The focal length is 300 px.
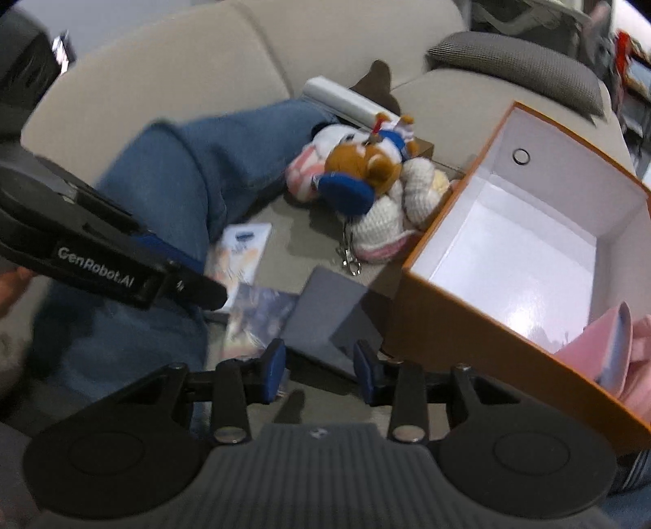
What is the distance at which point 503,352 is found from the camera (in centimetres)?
13.3

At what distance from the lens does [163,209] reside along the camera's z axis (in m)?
0.235

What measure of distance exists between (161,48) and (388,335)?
0.472 meters

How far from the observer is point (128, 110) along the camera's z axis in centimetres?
29.8

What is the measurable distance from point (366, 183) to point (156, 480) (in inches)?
8.75

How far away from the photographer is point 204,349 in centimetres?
23.1

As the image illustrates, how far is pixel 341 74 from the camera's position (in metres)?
0.510

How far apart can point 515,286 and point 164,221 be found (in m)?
0.326

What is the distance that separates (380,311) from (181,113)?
37.0 centimetres

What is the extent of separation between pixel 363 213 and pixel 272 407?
0.540ft

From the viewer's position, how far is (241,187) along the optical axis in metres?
0.288

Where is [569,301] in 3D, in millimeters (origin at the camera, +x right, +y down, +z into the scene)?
(248, 24, 227)

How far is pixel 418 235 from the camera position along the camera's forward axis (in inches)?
9.87

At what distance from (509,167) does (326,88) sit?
0.267 metres

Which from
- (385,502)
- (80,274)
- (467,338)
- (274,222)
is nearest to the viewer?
(385,502)

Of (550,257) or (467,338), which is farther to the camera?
(550,257)

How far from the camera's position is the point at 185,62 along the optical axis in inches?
12.89

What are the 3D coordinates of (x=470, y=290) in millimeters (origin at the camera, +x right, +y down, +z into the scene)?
(136, 12, 251)

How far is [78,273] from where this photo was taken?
0.292ft

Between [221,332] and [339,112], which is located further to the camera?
[339,112]

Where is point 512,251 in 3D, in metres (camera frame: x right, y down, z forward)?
(0.199, -0.027, 0.270)

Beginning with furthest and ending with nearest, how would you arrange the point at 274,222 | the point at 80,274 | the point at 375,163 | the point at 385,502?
the point at 274,222, the point at 375,163, the point at 80,274, the point at 385,502

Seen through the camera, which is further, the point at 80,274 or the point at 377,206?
the point at 377,206
